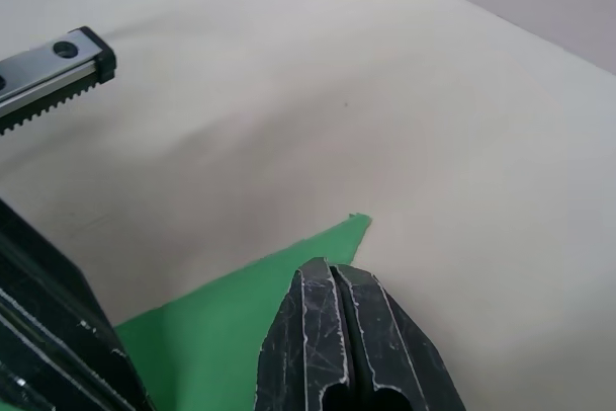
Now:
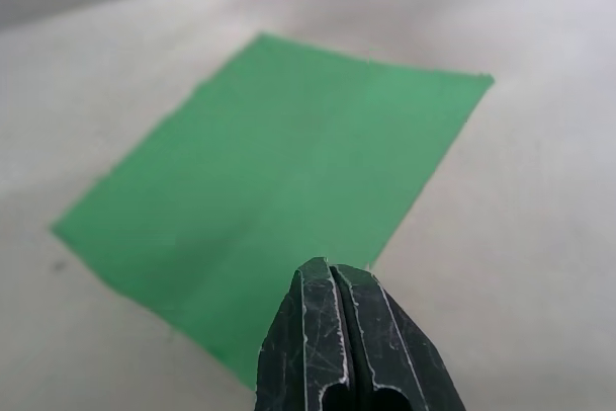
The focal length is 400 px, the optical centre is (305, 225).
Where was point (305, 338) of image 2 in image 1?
on the gripper
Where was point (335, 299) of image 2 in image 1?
on the gripper
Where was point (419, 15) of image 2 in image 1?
[284, 144]
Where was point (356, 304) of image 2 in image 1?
on the gripper
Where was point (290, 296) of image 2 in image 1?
on the gripper
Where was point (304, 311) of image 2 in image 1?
on the gripper
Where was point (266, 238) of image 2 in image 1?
out of view
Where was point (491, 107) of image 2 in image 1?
hidden
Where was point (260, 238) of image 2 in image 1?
out of view
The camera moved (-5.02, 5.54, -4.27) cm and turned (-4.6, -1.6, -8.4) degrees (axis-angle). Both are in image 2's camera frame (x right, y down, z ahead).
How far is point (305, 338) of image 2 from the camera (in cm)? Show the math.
In image 1: it moves with the camera, so can't triangulate
Estimated depth ~ 6.4 cm
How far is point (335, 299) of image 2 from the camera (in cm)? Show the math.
In image 1: it moves with the camera, so can't triangulate
Estimated depth ~ 7.2 cm
